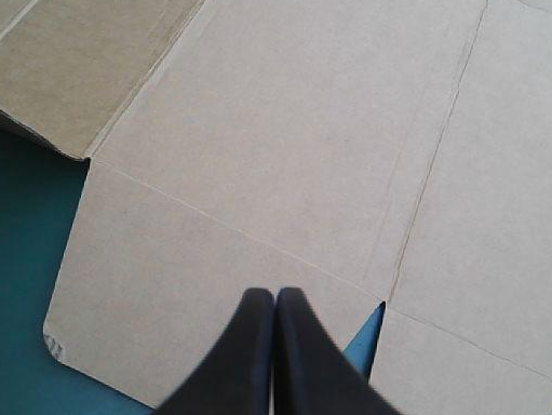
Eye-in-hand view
distance camera to the spot at pixel (104, 109): 32 centimetres
distance camera to the spot at pixel (191, 88): 34 centimetres
distance camera to the spot at pixel (174, 326): 28 centimetres
distance camera to the spot at pixel (218, 1): 37 centimetres
distance camera to the spot at pixel (11, 263): 28 centimetres
distance camera to the spot at pixel (334, 9): 38 centimetres
the spot at pixel (218, 1) ↔ the spot at pixel (191, 88) distance: 8 centimetres
